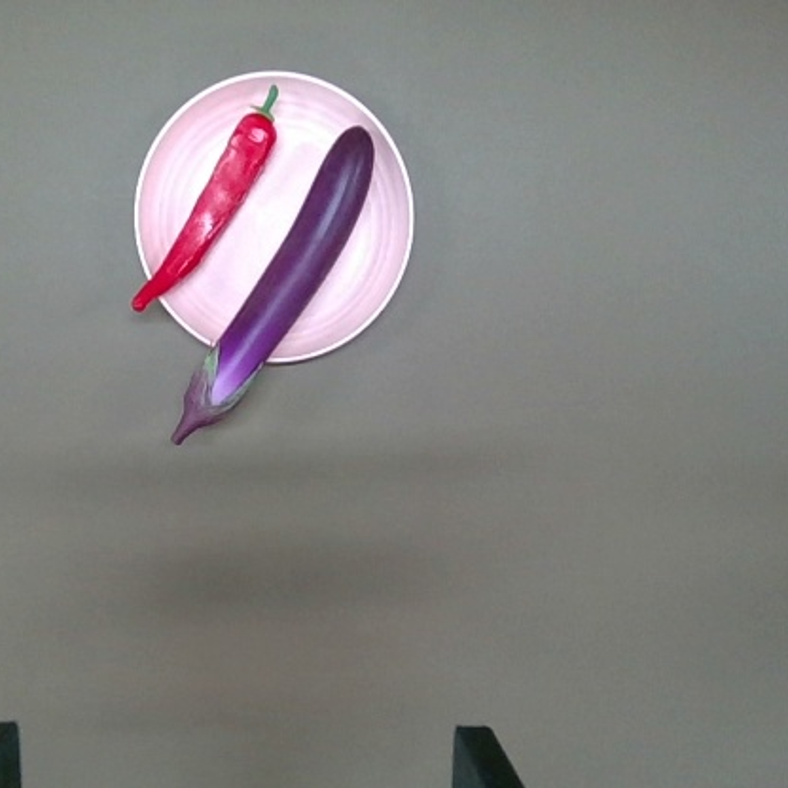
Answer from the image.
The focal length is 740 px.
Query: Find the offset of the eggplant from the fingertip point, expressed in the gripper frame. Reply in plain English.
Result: 2.7 cm to the right, 18.0 cm up and 35.7 cm forward to reach the eggplant.
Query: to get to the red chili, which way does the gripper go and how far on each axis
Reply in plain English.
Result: Travel 2.3 cm to the left, 23.8 cm up and 36.9 cm forward.
